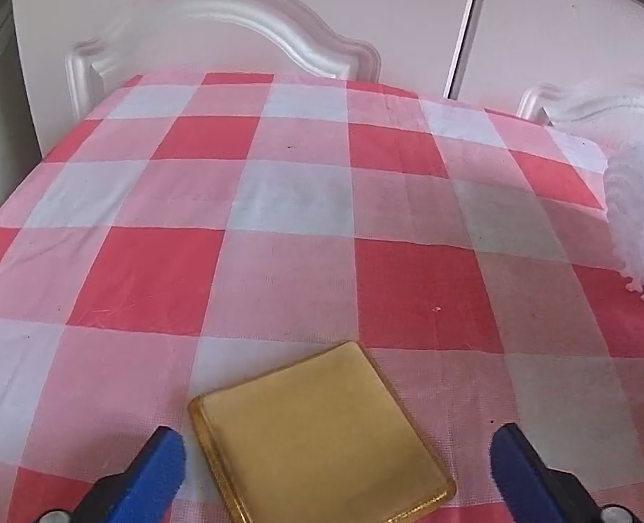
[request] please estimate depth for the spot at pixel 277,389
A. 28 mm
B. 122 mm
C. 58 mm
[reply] B. 122 mm
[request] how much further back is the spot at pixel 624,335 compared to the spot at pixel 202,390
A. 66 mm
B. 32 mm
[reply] B. 32 mm
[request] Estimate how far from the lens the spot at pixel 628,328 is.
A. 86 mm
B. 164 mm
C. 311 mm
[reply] B. 164 mm
